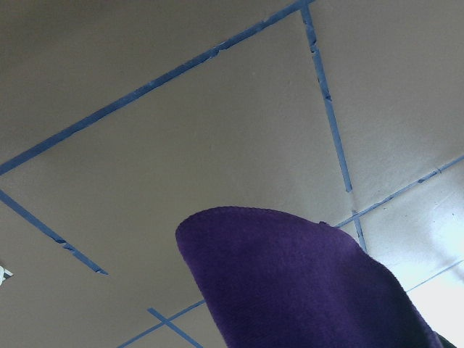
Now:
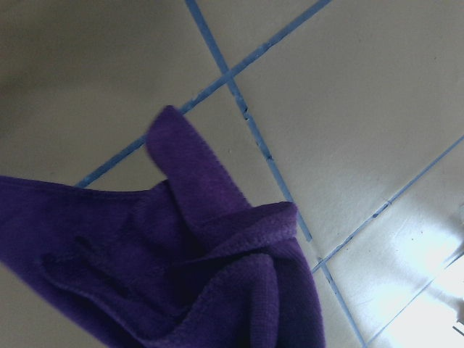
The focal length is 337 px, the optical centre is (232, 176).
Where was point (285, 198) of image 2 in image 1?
[334, 143]
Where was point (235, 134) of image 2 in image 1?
[299, 66]
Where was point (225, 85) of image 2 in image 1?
[299, 11]
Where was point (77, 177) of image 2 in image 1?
[144, 81]
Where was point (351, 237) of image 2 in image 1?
[391, 197]
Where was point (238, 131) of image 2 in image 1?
[302, 63]
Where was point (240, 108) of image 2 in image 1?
[309, 39]
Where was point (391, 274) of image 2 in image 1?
[422, 244]
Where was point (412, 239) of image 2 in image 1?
[452, 214]
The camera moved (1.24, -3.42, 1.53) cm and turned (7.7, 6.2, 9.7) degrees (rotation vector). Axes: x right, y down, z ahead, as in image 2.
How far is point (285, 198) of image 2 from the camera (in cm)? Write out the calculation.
In image 1: (334, 143)
Lens distortion: small
With the camera's turn undone = (334, 143) rotated by (-7.7, -6.2, -9.7) degrees = (292, 175)
Disparity in y = 175 - 198 = -23 px
Pixels from centre = 175 - 176 = -1 px
Depth = (focal length * move down - pixels from centre * move ahead) / disparity = (337 * (-3.42) - (-1) * 1.53) / (-23) = (-1152.54 - (-1.53)) / (-23) = -1151.01 / (-23) = 50.0 cm
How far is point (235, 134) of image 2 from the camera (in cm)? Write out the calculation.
In image 1: (299, 66)
Lens distortion: small
With the camera's turn undone = (299, 66) rotated by (-7.7, -6.2, -9.7) degrees = (245, 109)
Disparity in y = 109 - 134 = -25 px
Pixels from centre = 109 - 176 = -67 px
Depth = (focal length * move down - pixels from centre * move ahead) / disparity = (337 * (-3.42) - (-67) * 1.53) / (-25) = (-1152.54 - (-102.51)) / (-25) = -1050.03 / (-25) = 42.0 cm
